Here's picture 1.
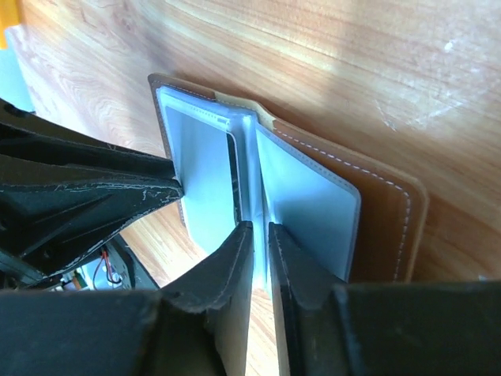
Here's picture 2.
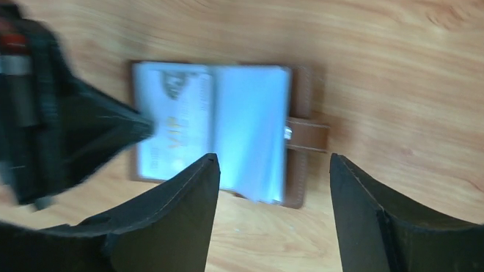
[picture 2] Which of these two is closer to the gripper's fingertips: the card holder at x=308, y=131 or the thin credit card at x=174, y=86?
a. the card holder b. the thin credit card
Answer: a
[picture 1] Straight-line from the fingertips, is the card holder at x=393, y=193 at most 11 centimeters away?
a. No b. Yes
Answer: b
